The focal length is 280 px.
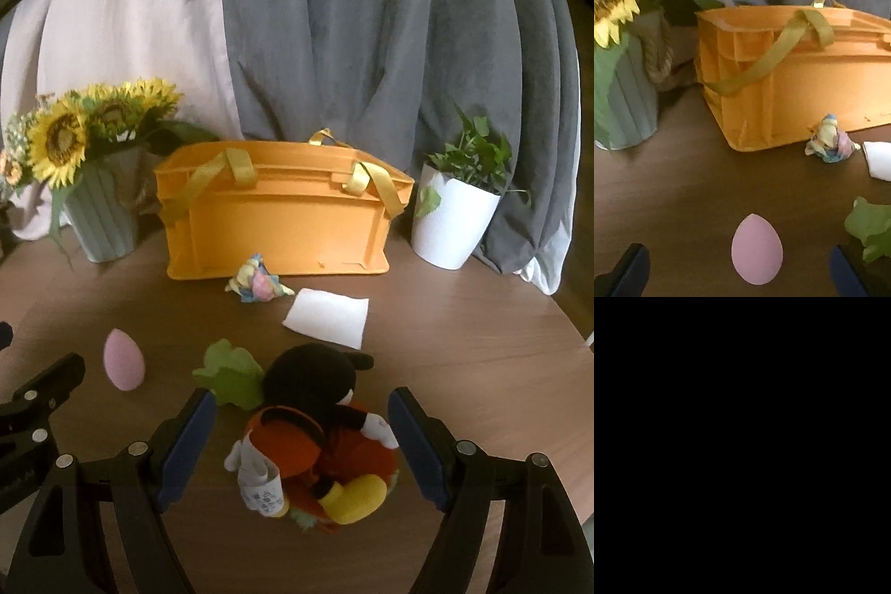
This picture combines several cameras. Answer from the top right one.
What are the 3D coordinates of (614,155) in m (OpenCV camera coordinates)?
(-0.161, 0.006, 0.323)

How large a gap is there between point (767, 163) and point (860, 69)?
0.518ft

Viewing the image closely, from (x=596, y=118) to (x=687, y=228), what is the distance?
0.12 metres

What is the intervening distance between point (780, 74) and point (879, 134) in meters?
0.17

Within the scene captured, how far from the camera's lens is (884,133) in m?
0.34

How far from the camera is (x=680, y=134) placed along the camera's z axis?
35.2 centimetres

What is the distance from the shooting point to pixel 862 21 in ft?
1.32

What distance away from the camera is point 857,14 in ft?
1.36

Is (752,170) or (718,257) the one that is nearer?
(718,257)

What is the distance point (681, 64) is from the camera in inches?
18.54

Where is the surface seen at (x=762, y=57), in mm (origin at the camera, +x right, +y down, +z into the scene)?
(18, -81, 237)

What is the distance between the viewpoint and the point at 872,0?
1.378 ft

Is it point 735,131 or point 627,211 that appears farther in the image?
point 735,131

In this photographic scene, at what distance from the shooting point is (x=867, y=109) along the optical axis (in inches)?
13.45

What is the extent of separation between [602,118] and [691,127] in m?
0.17

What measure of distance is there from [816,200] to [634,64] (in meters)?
0.23

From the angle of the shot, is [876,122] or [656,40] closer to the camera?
[656,40]

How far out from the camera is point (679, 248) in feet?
0.70

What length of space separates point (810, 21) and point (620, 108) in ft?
0.73

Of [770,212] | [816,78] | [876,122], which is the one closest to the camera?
[770,212]

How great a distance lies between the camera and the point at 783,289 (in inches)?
7.13

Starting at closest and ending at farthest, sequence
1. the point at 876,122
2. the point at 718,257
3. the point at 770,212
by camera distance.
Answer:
the point at 718,257 → the point at 770,212 → the point at 876,122

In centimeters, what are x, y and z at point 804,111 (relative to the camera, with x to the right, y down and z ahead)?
(7.0, -4.3, 30.7)
